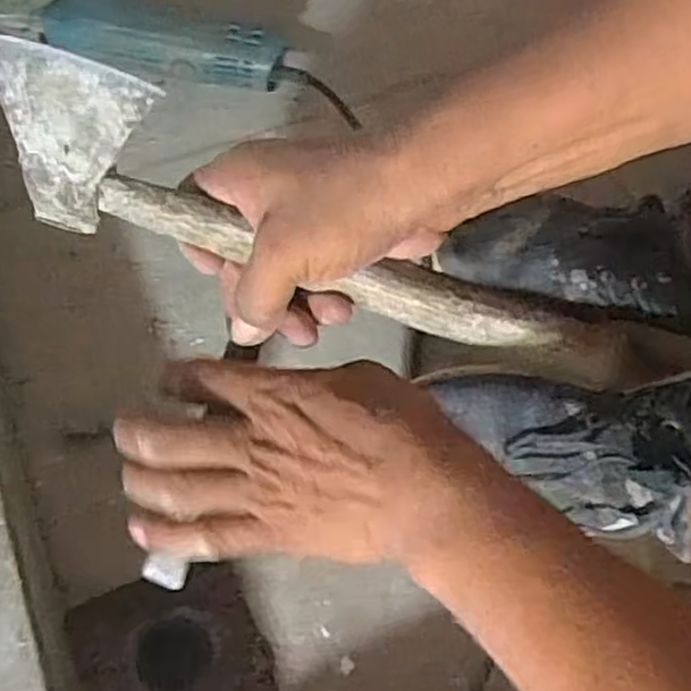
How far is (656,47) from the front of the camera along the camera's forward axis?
308 millimetres

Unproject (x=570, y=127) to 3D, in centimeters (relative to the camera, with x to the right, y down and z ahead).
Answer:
(9.4, -9.1, 32.8)

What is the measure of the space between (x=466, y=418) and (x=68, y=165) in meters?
0.278

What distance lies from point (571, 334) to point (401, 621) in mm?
218

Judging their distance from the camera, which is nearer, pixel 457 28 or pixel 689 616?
pixel 689 616

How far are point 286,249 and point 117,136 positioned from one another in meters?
0.093

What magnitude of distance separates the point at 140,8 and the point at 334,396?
1.338 ft

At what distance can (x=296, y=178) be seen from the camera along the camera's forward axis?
34.5 centimetres

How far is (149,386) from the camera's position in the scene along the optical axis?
563 mm

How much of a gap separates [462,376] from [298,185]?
0.714ft

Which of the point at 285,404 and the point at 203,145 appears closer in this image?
the point at 285,404

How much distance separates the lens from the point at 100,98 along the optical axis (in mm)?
331

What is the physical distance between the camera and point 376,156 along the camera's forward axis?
1.105ft

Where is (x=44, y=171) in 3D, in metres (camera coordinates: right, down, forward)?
(-0.144, -0.083, 0.371)

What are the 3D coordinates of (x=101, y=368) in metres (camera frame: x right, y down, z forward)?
(-0.171, 0.015, 0.559)

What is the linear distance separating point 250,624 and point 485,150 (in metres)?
0.343

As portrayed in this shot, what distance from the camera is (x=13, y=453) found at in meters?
0.529

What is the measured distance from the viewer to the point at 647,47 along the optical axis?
30.9 centimetres

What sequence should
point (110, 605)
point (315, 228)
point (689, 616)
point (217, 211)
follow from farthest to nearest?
point (110, 605)
point (217, 211)
point (315, 228)
point (689, 616)

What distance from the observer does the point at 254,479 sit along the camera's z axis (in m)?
0.377

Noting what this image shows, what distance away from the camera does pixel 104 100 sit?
0.332m

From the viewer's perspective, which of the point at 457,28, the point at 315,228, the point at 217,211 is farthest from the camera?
the point at 457,28

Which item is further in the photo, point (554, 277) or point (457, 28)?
point (457, 28)
